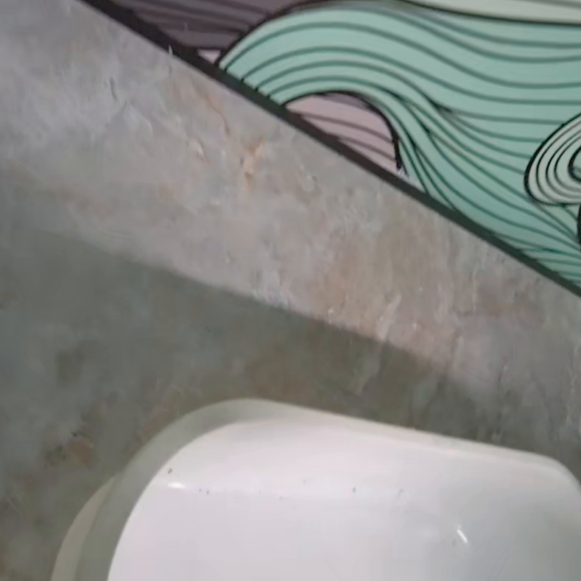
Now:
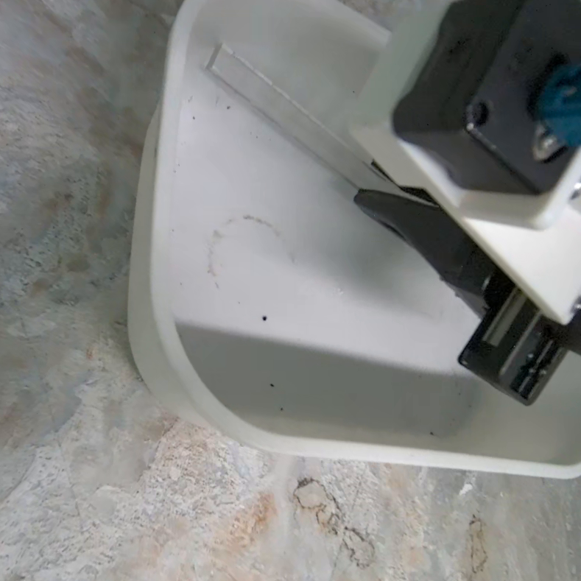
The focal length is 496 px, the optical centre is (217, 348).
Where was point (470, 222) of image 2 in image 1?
moved
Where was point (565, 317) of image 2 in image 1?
moved
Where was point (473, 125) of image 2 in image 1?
moved
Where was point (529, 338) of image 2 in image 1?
moved
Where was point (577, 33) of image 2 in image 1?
moved
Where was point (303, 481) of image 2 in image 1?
out of view
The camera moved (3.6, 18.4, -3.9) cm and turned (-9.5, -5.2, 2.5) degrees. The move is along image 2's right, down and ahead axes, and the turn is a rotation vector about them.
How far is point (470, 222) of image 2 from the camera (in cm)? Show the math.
Same point in image 1: it moved, so can't triangulate
Depth ≈ 15.0 cm
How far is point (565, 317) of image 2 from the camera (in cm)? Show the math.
Same point in image 1: it moved, so can't triangulate
Depth ≈ 17.0 cm
